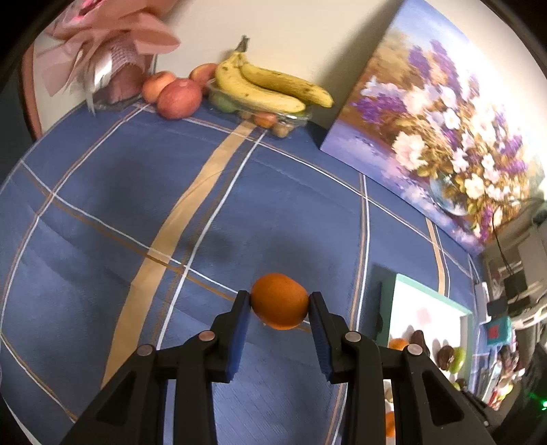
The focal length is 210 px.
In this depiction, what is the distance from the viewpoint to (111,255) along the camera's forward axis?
163 mm

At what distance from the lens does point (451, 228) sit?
39.1 cm

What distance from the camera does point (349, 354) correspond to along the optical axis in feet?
0.224

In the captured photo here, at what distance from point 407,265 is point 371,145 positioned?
0.708ft

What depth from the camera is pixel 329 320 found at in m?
0.086

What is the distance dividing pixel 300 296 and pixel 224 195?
0.170 metres

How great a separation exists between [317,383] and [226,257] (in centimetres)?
16.2

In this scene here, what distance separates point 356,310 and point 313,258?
8.2 cm

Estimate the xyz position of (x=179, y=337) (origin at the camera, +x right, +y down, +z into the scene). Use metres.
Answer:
(-0.086, 0.086, 0.158)

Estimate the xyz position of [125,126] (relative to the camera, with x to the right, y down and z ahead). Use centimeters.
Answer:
(-24.5, -18.5, 23.8)

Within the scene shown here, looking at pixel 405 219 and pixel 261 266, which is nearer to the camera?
pixel 261 266

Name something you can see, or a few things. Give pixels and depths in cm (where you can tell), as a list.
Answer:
- blue plaid cloth [171, 205]: 21.0 cm
- flower painting [444, 120]
- small orange [279, 301]: 10.5 cm
- pink bouquet [103, 58]

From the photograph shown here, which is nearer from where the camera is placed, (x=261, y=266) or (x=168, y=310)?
(x=168, y=310)

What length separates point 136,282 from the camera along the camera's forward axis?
0.164 meters

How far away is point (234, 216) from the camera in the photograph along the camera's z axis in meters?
0.230

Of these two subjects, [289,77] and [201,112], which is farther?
[201,112]

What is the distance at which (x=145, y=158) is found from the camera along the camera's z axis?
224mm

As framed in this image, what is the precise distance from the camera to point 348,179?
1.102ft
